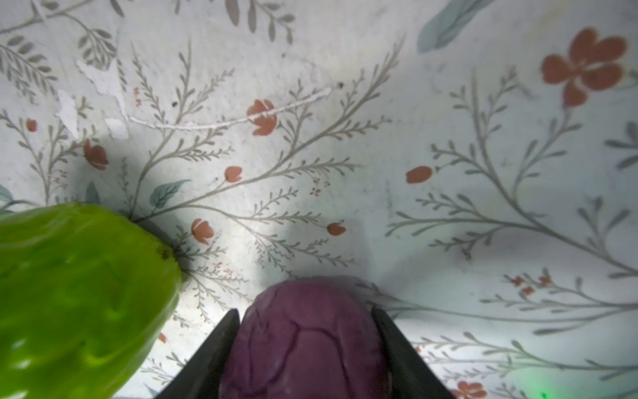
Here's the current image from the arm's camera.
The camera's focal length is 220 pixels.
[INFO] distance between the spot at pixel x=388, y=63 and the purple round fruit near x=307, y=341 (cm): 8.7
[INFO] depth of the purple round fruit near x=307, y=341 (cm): 7.0
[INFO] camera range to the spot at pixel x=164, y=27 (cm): 7.9
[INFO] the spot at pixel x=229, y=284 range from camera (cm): 11.1
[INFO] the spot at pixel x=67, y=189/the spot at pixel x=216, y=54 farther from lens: spot at pixel x=67, y=189
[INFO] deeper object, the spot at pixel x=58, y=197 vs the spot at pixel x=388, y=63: spot at pixel x=58, y=197
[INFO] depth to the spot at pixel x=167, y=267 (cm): 9.5
